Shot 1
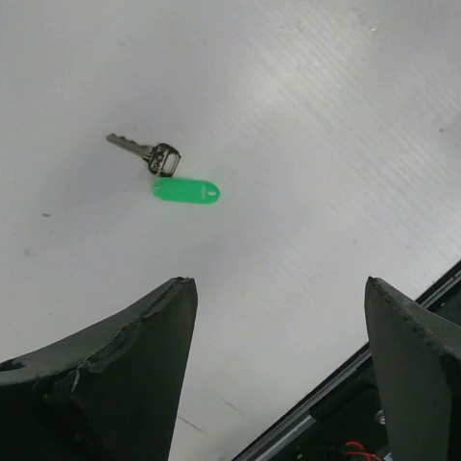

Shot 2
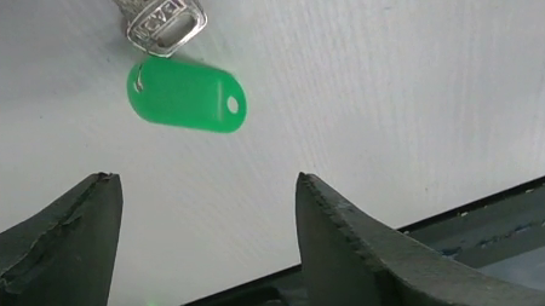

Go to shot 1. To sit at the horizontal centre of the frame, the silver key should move right.
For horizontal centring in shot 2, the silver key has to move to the right.
